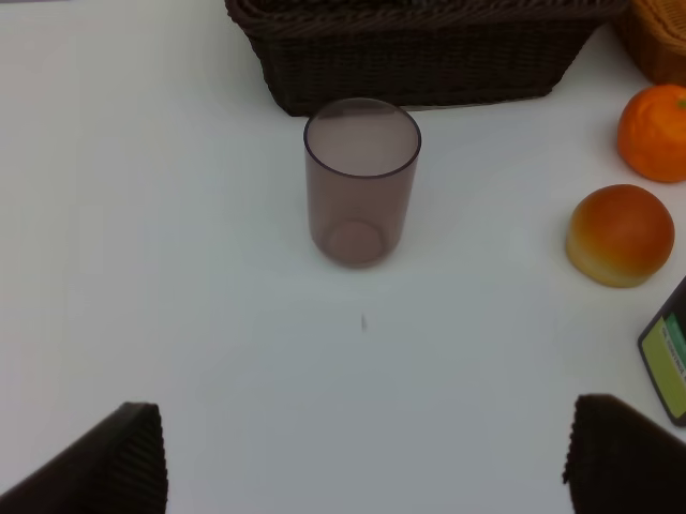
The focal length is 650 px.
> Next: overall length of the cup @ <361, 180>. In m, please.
0.106 m
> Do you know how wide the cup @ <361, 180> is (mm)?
64 mm
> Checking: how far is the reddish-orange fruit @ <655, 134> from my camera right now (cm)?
47.0 cm
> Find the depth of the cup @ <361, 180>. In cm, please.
35.2 cm
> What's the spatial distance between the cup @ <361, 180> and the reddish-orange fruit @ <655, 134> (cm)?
24.7 cm
